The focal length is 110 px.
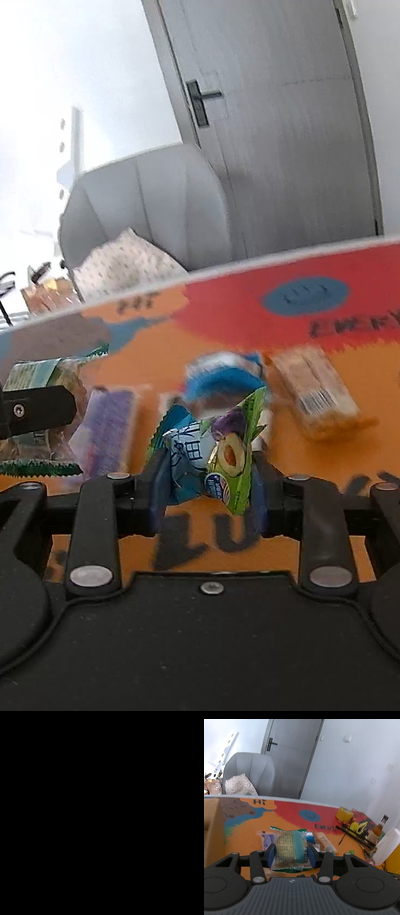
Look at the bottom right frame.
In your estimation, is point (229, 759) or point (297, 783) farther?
point (297, 783)

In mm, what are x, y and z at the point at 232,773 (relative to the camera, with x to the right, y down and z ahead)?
(-579, -382, 772)

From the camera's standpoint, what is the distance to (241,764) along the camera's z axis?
2.659 ft

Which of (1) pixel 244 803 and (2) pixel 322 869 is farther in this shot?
(1) pixel 244 803

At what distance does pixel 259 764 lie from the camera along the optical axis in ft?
2.86

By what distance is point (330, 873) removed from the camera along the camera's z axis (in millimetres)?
67

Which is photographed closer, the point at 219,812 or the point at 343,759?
the point at 219,812

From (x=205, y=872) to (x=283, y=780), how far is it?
6.513 feet

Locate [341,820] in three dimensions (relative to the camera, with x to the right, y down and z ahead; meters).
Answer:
(0.188, 0.017, 0.511)

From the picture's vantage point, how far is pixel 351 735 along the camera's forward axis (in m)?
0.90

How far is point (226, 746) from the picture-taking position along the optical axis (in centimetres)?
114.2

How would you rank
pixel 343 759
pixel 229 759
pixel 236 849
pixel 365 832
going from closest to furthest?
pixel 236 849, pixel 365 832, pixel 229 759, pixel 343 759

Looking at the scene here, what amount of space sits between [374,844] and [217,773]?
1999mm

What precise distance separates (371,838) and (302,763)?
1.74 m

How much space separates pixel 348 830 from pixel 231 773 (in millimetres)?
953

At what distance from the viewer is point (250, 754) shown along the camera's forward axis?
2.750ft

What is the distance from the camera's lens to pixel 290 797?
2.14m

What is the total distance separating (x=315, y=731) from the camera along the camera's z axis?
150.0cm

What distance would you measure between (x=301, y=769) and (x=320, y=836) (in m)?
1.78

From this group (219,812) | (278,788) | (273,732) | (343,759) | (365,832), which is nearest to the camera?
(219,812)

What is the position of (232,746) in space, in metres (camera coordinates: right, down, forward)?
(-1.043, -1.109, 1.238)

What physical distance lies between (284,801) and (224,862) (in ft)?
1.50

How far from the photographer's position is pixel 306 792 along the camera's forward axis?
6.290 feet
